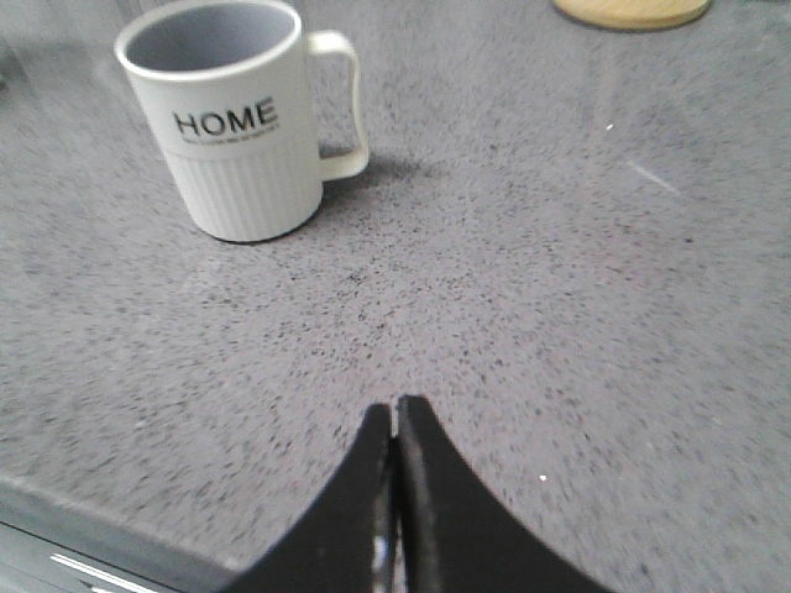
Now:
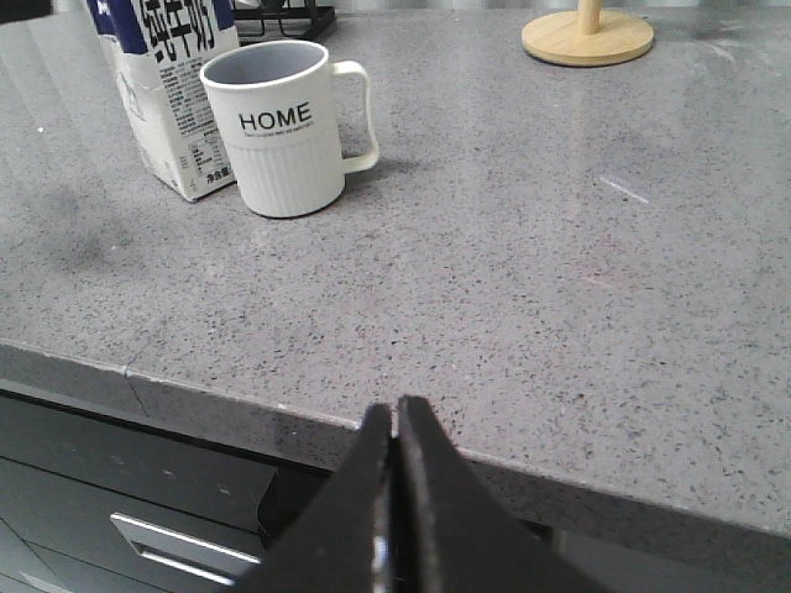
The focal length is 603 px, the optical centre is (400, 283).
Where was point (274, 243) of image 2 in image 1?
[229, 283]
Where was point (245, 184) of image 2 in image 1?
[189, 200]
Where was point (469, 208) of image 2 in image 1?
[484, 240]
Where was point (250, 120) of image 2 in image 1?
[190, 123]
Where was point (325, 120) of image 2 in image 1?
[296, 118]
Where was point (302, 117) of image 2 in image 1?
[263, 119]
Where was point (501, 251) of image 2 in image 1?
[527, 315]
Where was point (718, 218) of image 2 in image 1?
out of view
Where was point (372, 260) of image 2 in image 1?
[357, 318]
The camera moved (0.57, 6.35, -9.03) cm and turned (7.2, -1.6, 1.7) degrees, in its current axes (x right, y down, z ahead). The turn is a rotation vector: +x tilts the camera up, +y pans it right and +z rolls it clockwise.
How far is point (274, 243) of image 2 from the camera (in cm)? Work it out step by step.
In image 1: (229, 283)
Lens distortion: small
With the camera's turn undone = (229, 283) rotated by (-7.2, 1.6, -1.7) degrees = (247, 364)
Shift in y = 364 - 243 = 121 px
Pixels from centre = 364 - 283 = 81 px
Depth = (focal length × move down - pixels from centre × move ahead) / shift = (603 × 6.35 - 81 × (-9.03)) / 121 = (3829.05 - (-731.43)) / 121 = 4560.48 / 121 = 37.7 cm
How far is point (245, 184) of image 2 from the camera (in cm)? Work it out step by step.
In image 1: (189, 200)
Lens distortion: small
With the camera's turn undone = (189, 200) rotated by (-7.2, 1.6, -1.7) degrees = (208, 283)
Shift in y = 283 - 184 = 99 px
Pixels from centre = 283 - 283 = 0 px
Depth = (focal length × move down - pixels from centre × move ahead) / shift = (603 × 6.35 - 0 × (-9.03)) / 99 = (3829.05 - 0) / 99 = 3829.05 / 99 = 38.7 cm
